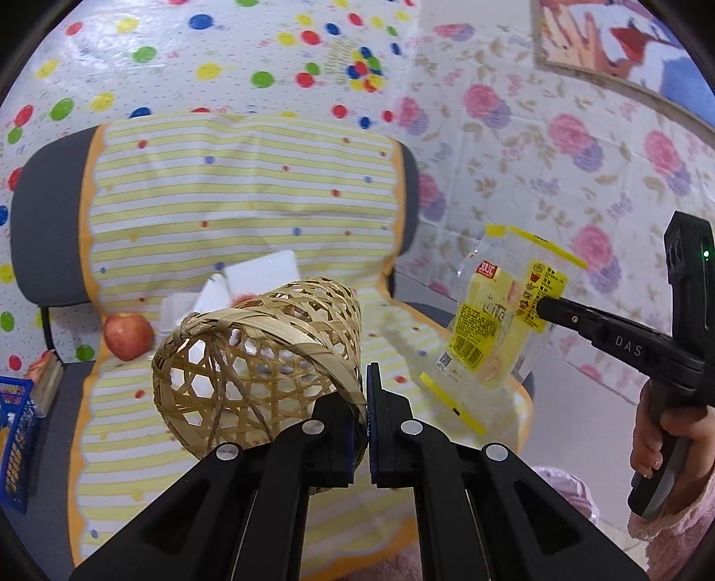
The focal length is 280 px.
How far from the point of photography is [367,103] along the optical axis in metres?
0.602

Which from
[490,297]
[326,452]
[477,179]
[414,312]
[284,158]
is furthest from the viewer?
[477,179]

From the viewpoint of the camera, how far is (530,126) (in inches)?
18.24

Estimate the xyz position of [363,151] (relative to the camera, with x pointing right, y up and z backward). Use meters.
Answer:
(0.006, 0.291, -0.467)

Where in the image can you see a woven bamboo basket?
(254, 358)

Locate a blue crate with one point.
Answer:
[13, 438]

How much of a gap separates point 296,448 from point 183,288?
1.218 ft

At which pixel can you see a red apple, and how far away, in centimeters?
(128, 334), 27.5 centimeters

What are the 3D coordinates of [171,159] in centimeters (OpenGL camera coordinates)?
(-26.1, 20.1, -27.7)

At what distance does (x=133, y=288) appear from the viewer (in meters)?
0.299

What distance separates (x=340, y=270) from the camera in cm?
51.1

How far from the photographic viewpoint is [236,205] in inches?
13.75

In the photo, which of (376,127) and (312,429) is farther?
(376,127)

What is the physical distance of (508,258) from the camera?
0.692 feet

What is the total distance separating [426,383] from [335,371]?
29.0cm

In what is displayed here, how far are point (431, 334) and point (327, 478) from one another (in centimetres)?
41.9

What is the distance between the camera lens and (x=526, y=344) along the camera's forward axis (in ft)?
0.683

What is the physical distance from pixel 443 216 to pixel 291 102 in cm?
49.7

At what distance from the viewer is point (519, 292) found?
0.671ft

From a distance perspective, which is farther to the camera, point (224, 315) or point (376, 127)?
point (376, 127)
